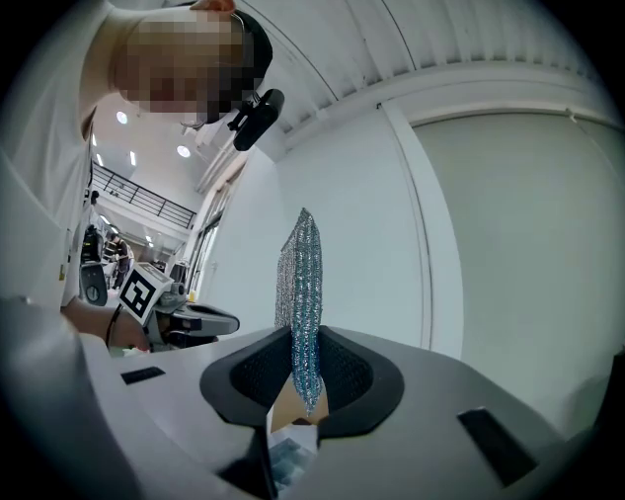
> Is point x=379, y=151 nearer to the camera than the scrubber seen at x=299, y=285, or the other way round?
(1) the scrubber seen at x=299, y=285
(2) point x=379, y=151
1
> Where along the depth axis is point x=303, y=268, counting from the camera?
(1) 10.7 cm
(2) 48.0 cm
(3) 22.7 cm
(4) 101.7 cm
1
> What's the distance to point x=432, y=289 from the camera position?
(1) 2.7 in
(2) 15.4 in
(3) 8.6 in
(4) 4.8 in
2
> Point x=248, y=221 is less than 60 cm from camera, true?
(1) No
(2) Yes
1
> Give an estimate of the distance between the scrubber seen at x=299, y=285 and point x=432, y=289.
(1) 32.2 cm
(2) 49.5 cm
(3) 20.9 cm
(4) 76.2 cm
2
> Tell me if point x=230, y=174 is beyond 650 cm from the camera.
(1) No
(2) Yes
1
